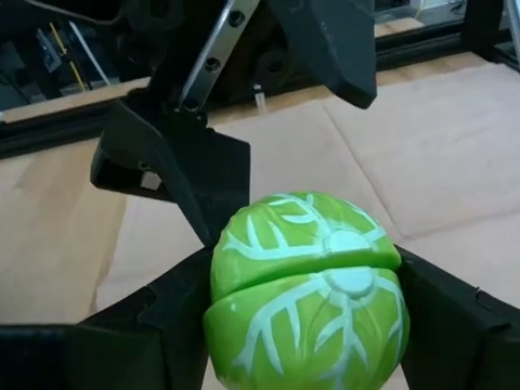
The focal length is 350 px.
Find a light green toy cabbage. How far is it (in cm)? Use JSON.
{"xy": [306, 317], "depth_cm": 6.5}
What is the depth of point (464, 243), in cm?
24.8
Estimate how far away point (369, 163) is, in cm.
33.3
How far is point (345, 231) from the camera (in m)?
0.076
